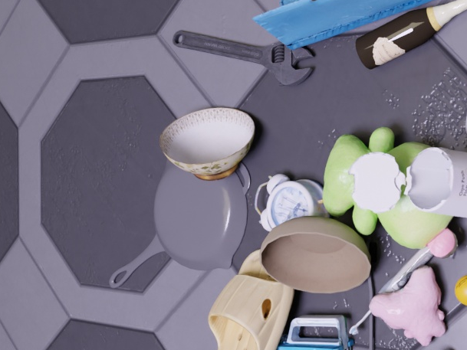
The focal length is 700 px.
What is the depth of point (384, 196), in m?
0.860
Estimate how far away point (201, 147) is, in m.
1.028
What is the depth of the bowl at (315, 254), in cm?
96.3
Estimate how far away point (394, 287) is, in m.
0.944
